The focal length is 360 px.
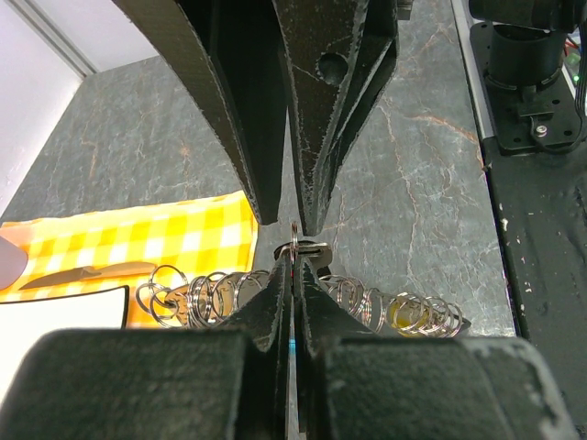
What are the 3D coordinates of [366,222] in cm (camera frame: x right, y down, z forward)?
(6.5, 0.1, 34.9)

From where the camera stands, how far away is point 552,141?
0.317m

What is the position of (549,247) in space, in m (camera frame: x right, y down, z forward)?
(0.199, 0.021, 0.282)

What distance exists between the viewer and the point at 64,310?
1.296 feet

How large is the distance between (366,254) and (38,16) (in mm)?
774

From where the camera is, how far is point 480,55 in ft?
1.305

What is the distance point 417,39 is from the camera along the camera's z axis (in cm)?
46.1

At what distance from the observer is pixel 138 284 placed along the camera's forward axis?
398 mm

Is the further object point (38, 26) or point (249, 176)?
point (38, 26)

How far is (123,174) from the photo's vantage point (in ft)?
1.706

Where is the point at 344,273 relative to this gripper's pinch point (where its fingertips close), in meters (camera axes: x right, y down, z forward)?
(0.043, 0.030, 0.181)

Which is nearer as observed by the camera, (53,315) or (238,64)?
(238,64)

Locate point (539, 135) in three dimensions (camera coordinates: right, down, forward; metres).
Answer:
(0.219, -0.078, 0.323)

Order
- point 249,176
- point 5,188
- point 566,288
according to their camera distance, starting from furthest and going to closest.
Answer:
point 5,188 → point 566,288 → point 249,176

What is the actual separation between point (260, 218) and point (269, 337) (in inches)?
3.29

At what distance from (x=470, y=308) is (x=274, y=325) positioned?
9.76 inches

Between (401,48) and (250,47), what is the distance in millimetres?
414

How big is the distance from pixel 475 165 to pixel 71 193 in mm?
549

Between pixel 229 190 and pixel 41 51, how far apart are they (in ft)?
1.893

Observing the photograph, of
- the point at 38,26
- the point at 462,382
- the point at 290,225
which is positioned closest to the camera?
the point at 462,382

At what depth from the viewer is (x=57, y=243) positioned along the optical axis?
1.582ft

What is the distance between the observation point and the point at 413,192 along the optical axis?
34.9 centimetres

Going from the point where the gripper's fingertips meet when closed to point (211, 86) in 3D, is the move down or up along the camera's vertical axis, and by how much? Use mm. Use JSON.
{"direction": "up", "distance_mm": 58}

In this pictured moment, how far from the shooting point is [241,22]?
108 millimetres

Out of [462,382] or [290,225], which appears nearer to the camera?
[462,382]

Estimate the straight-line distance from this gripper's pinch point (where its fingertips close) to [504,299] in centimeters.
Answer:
20.9

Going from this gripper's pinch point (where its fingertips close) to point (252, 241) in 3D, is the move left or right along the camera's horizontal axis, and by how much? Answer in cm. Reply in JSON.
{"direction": "left", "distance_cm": 4.7}
